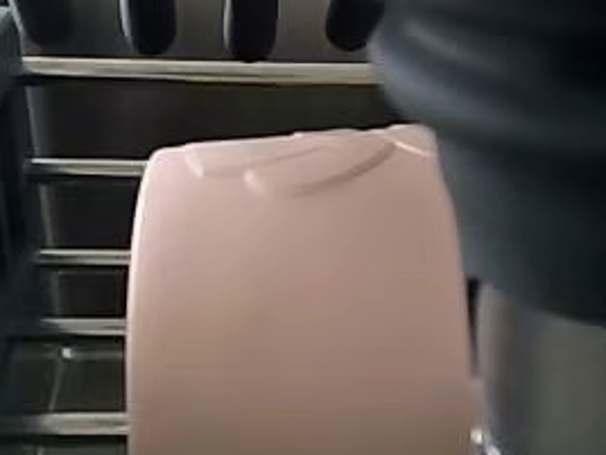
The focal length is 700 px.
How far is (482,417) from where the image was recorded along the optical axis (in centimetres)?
8.9

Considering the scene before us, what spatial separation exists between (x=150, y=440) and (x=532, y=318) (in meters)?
0.052

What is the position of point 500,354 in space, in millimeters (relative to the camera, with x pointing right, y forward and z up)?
(21, 80, -14)

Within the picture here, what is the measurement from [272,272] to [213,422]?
2.1 cm

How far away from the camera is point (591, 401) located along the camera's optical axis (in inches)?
2.99

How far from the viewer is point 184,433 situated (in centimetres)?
9.4

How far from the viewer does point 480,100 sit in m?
0.063

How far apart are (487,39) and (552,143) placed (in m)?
0.011

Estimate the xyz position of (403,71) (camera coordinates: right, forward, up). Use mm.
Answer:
(10, 69, 15)

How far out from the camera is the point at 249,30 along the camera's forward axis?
182 mm

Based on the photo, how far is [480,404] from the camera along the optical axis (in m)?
0.090

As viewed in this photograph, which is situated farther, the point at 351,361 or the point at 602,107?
the point at 351,361

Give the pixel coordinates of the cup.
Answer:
(288, 352)

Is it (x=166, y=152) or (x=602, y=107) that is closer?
(x=602, y=107)

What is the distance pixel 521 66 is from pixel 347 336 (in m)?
0.046

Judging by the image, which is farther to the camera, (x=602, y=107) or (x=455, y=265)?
(x=455, y=265)

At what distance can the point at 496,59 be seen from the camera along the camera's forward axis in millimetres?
61

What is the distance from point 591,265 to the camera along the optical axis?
6.8cm
